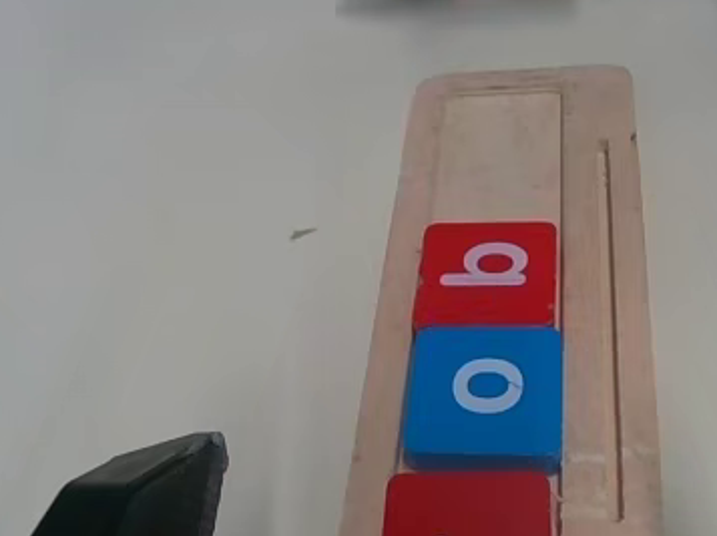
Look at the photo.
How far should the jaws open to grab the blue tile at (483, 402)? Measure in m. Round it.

0.03m

